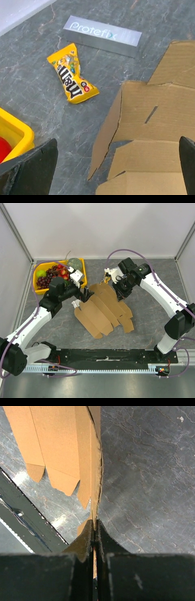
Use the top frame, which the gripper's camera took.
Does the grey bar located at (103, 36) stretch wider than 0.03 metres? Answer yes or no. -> yes
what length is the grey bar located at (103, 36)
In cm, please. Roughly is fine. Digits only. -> 17
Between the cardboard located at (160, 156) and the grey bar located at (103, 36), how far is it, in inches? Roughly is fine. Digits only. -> 12
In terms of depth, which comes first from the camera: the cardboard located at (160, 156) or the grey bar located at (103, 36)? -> cardboard
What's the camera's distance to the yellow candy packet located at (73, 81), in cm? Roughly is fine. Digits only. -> 41
